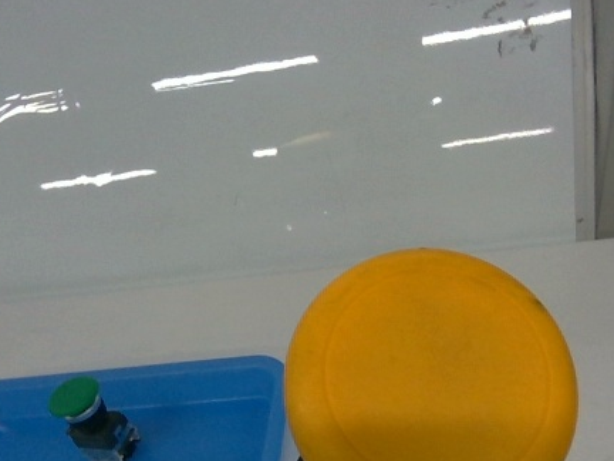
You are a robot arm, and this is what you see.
- Which horizontal direction in the camera image points from the yellow button at 432,379 toward the green button at 76,396: left or right?
- Left
- If the green button at 76,396 were picked up and set down right beside the yellow button at 432,379, would it have moved mostly away from the camera or toward the camera?
- Toward the camera
- In the camera view, does sliding the yellow button at 432,379 away from the green button at 76,396 mean moving it left or right?
- Right
